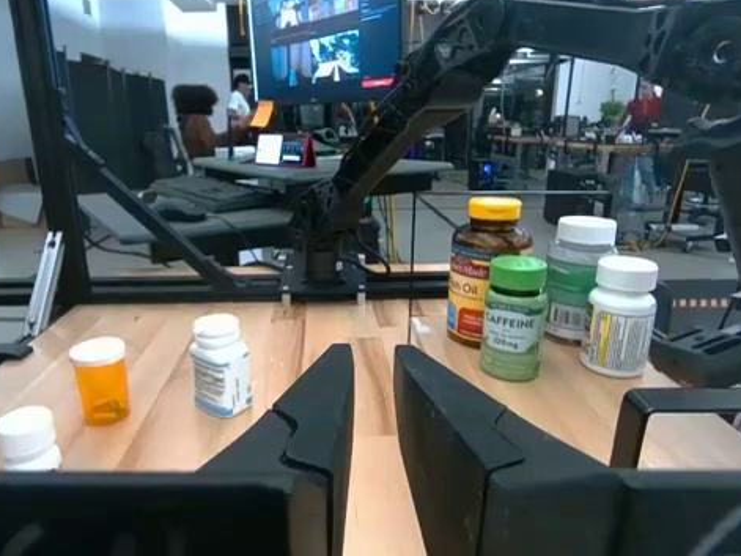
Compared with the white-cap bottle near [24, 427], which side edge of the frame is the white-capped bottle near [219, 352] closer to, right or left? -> Right.
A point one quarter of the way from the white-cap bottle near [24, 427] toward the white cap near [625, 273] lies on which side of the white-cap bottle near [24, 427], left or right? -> Right.
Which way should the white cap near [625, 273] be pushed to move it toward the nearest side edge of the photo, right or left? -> Right.
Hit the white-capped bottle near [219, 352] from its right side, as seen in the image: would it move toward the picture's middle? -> No.
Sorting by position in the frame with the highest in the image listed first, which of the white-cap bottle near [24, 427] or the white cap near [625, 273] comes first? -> The white cap.
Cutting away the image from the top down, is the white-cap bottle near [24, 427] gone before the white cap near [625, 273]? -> No.
